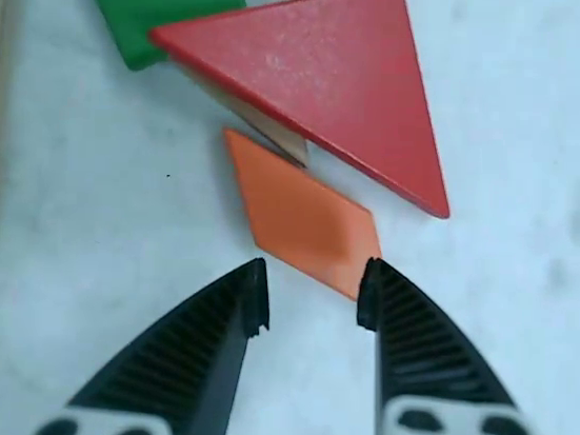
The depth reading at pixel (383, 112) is 12.9 centimeters.
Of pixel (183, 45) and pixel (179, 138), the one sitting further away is pixel (179, 138).
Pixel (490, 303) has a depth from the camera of 15.2 centimeters.
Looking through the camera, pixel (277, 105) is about 12.1 centimeters away.
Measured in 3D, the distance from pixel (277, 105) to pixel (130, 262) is 6.4 centimeters.
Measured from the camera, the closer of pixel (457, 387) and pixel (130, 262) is pixel (457, 387).
